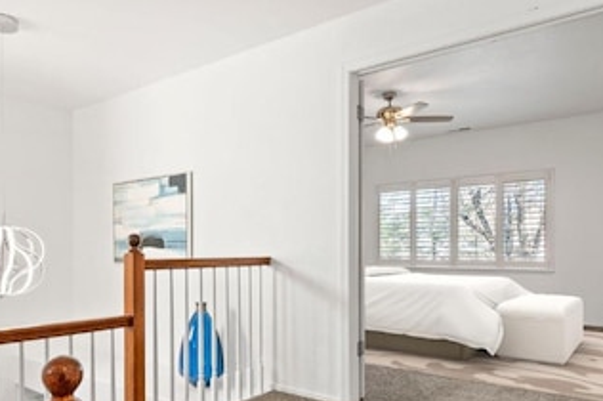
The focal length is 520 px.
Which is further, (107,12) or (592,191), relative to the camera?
(592,191)

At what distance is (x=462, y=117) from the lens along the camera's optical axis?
20.6ft

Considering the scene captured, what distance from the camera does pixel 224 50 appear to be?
11.7ft

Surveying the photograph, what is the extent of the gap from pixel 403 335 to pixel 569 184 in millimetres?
3120

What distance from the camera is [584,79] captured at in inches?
199

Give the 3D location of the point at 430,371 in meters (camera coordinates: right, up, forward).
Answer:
(0.89, -1.23, 3.83)

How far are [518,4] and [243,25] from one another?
4.73 ft

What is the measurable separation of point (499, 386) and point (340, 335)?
1.18m

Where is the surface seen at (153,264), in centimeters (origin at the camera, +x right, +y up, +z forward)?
(-75, -32, 252)

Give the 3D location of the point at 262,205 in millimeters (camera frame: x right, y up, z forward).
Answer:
(-278, -41, 3428)

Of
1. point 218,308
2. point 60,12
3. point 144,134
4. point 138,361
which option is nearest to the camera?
point 138,361

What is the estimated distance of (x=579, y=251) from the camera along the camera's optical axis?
250 inches

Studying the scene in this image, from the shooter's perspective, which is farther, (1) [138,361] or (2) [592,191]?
(2) [592,191]

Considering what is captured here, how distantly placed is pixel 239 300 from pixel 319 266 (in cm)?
52

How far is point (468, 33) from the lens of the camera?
2.80 meters

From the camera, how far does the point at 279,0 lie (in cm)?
295

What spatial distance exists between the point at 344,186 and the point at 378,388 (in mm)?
1305

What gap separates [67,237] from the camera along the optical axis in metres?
4.70

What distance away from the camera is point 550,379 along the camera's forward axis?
3774 millimetres

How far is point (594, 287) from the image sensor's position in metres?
6.20

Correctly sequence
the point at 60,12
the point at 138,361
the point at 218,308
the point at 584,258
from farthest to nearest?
the point at 584,258
the point at 218,308
the point at 60,12
the point at 138,361

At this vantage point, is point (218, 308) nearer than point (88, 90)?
Yes

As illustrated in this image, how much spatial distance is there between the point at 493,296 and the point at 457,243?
2.52 m
